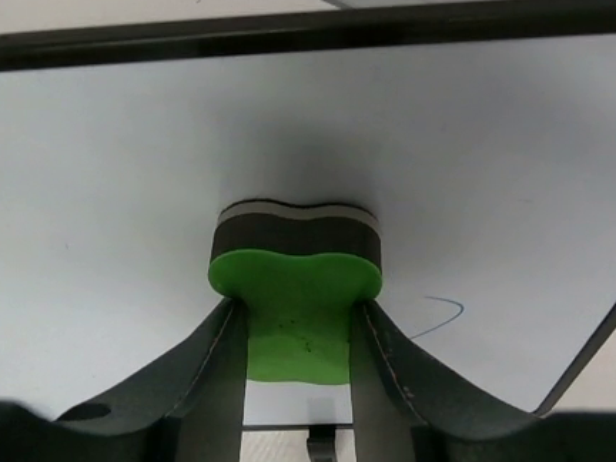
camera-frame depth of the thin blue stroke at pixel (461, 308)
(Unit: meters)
0.170m
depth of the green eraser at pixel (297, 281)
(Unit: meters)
0.136m
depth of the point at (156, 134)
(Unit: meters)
0.121m
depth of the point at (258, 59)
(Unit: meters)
0.107m
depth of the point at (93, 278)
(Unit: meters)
0.166m
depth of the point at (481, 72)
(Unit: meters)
0.106m
